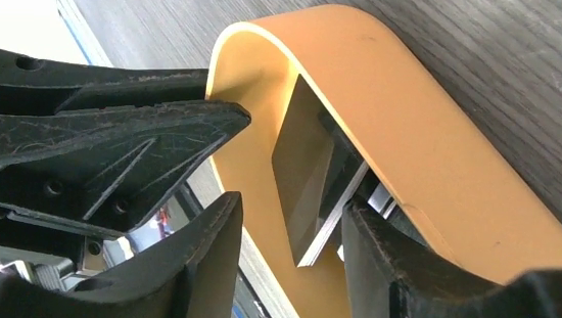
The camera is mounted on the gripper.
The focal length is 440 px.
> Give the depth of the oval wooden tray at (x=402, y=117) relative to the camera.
11.4 cm
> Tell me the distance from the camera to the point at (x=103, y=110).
16.3 cm
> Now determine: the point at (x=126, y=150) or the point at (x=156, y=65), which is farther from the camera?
the point at (x=156, y=65)
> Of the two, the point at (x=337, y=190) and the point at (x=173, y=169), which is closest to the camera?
the point at (x=337, y=190)
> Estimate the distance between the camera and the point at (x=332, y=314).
17.9 cm
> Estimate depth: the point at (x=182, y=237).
10.4 cm
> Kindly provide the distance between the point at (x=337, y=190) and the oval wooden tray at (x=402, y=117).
4.5 cm
